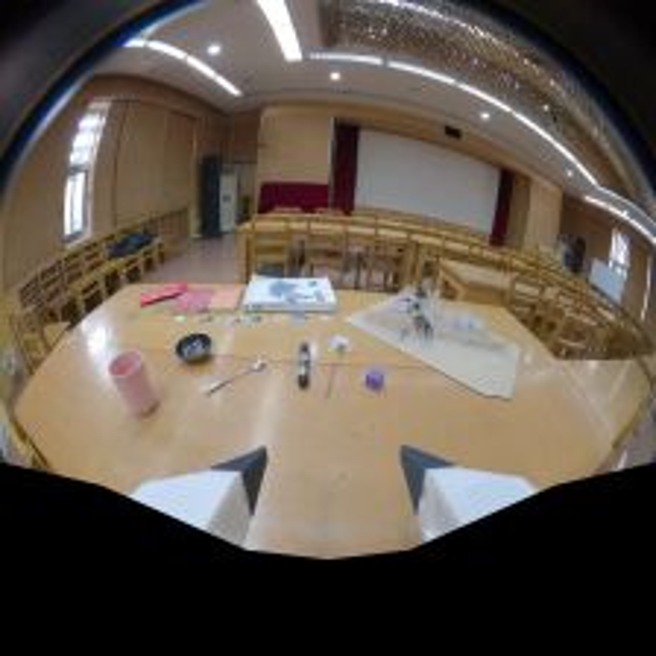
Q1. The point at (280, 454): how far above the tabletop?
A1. 0.0 cm.

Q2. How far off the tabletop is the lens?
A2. 35.6 cm.

